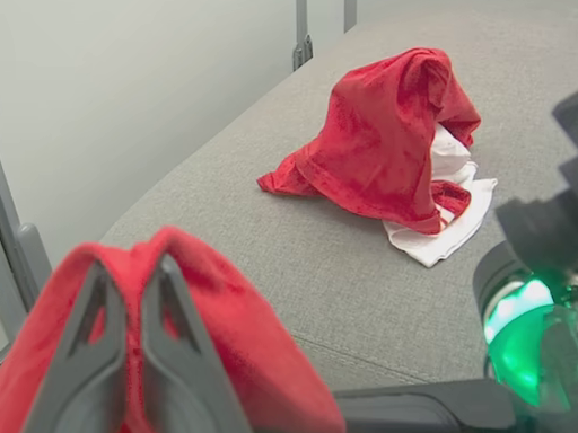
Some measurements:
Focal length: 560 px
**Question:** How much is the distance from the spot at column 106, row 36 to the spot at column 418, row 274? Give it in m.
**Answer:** 0.678 meters

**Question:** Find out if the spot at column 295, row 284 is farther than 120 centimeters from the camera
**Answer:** no

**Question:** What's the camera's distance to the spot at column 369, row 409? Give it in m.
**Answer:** 0.144 meters

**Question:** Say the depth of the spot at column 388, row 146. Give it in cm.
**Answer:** 46.3 centimeters

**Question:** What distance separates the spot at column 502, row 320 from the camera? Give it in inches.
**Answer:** 6.7 inches

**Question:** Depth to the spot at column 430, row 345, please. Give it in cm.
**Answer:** 41.5 centimeters

